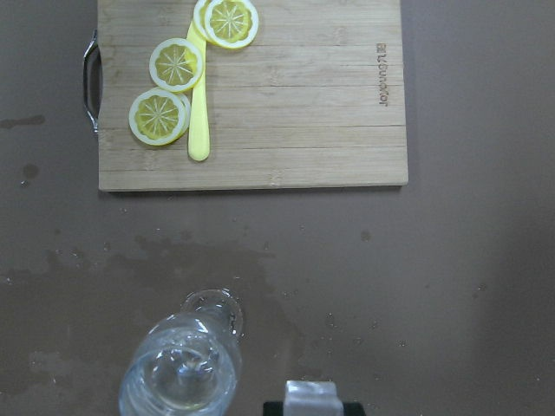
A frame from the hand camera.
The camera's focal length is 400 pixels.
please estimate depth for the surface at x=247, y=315 434 mm
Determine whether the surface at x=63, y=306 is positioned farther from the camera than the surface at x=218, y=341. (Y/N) Y
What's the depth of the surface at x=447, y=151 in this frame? 452 mm
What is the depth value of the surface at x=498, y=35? 461 mm
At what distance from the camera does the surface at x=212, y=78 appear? 428 mm
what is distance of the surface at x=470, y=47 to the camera 459 mm
